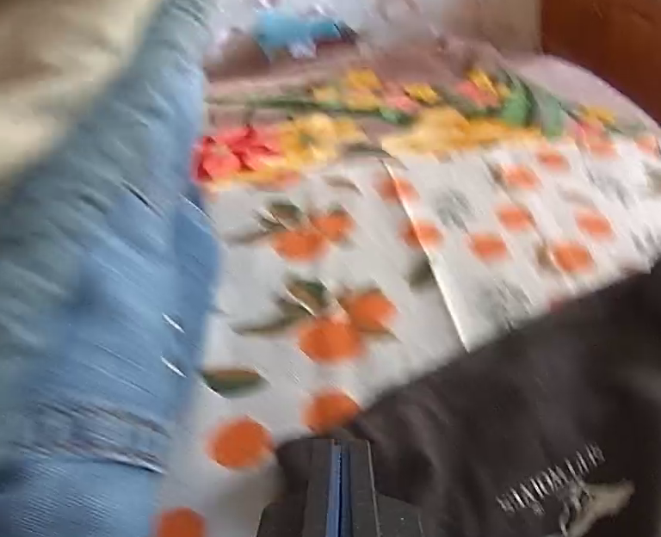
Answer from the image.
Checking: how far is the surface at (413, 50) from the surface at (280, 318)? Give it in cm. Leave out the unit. 122.7
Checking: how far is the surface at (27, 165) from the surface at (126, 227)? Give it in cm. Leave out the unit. 3.4
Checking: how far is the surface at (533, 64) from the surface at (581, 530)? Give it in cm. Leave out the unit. 138.4
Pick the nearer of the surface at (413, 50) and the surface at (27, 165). surface at (27, 165)
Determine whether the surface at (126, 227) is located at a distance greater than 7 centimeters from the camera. Yes
